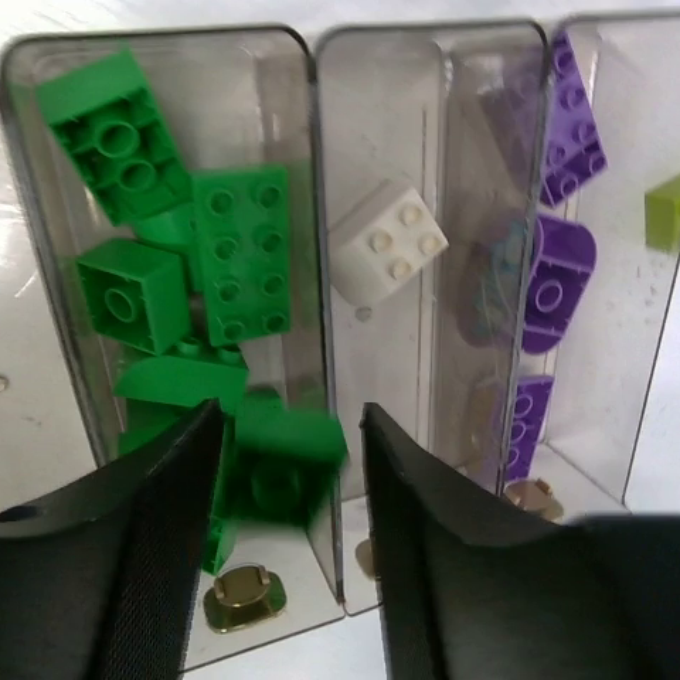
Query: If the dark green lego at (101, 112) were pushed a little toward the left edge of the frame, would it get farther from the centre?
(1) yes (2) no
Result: 1
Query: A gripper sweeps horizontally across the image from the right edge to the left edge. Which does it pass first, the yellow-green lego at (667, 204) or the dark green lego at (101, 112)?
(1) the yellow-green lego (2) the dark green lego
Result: 1
